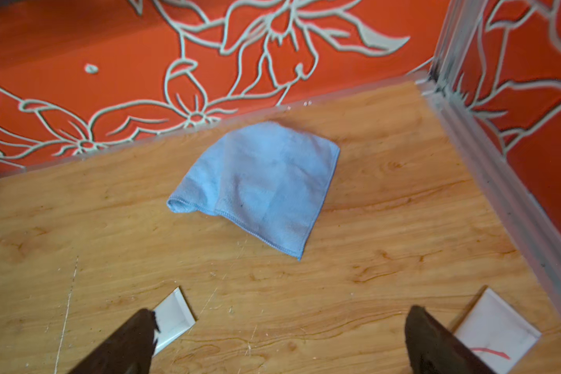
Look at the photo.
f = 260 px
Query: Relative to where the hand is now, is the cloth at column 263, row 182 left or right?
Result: Left for the cloth.
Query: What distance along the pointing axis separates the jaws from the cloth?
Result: Around 26.0 centimetres to go.
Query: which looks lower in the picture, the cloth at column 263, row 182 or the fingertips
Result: In the picture, the fingertips appear lower than the cloth at column 263, row 182.
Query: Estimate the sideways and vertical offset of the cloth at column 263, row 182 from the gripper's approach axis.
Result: It's 2.8 centimetres left and 8.8 centimetres down.
